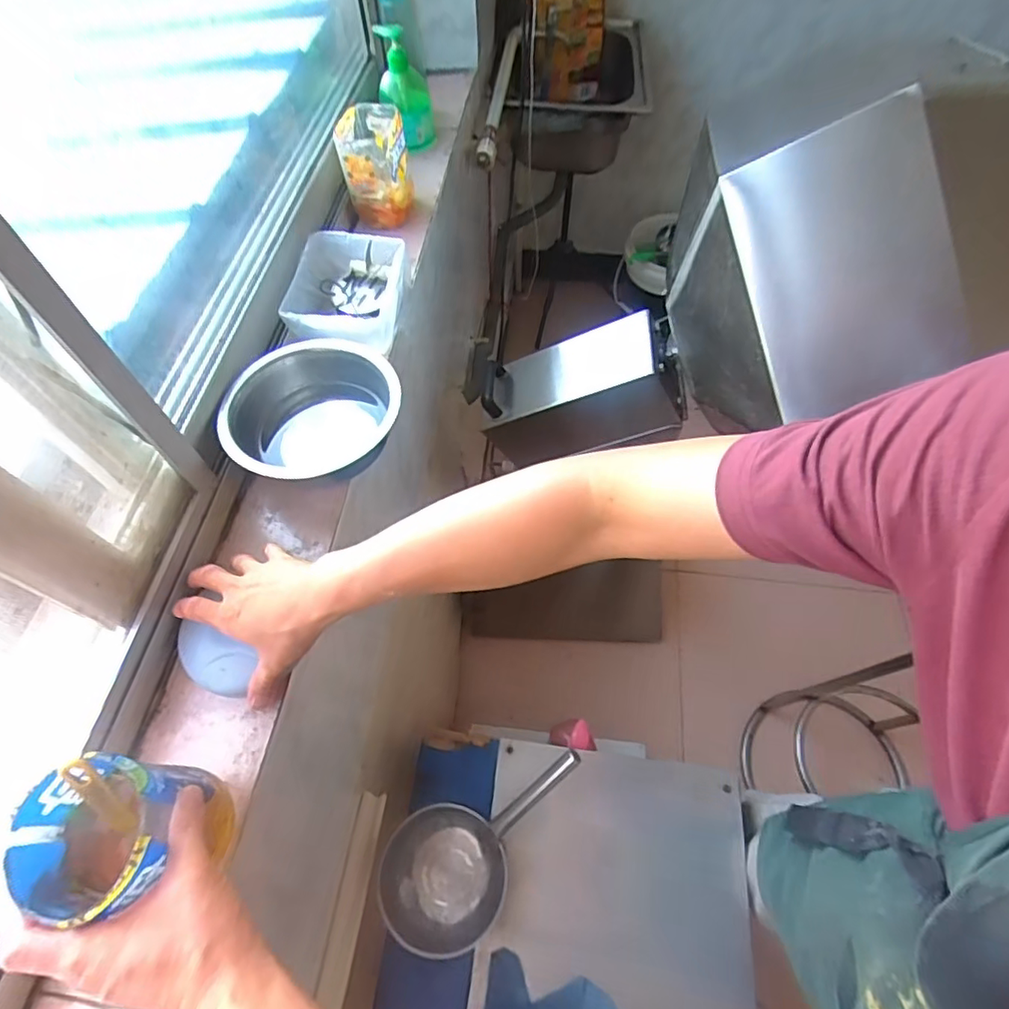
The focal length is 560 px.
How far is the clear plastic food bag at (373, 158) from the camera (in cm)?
84.1
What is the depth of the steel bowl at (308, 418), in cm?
63.2
